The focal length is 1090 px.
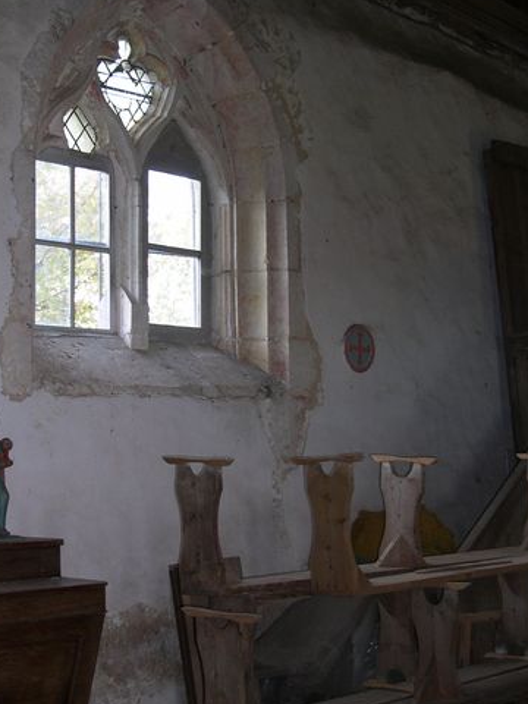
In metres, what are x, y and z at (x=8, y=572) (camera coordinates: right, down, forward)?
(-1.03, 0.89, 4.36)

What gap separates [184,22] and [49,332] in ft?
7.07

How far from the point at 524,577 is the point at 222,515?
172 cm

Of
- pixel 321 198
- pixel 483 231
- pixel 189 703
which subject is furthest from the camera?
pixel 483 231

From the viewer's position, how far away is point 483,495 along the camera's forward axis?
803cm

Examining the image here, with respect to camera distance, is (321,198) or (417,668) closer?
(417,668)

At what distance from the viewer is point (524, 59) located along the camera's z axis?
31.2 feet

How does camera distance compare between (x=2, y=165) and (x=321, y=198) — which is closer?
(x=2, y=165)

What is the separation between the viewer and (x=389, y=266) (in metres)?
7.64

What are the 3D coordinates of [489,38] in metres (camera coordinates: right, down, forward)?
(1.87, -2.60, 9.10)

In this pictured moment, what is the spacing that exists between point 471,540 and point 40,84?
359 cm

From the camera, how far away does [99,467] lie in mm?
5704

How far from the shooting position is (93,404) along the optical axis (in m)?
5.72

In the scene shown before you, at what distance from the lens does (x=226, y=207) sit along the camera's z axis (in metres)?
7.05

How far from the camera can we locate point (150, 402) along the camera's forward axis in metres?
6.01

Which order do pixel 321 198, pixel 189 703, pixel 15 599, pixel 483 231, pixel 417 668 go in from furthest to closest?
pixel 483 231 → pixel 321 198 → pixel 189 703 → pixel 417 668 → pixel 15 599

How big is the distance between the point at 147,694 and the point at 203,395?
65.7 inches

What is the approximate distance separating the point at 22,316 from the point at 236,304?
1818mm

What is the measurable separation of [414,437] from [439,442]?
28cm

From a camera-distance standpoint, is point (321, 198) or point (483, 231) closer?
point (321, 198)

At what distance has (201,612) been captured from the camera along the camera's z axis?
4.19 meters

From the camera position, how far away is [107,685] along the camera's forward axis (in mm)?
5591

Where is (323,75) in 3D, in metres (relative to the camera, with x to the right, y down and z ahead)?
(0.40, -1.85, 7.31)
